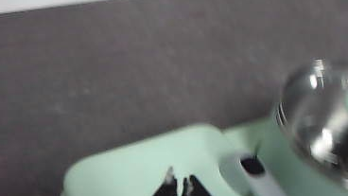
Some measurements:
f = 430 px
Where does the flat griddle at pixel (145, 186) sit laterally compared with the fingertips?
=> left by 3.2 cm
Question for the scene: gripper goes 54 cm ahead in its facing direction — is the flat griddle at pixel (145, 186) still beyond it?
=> no
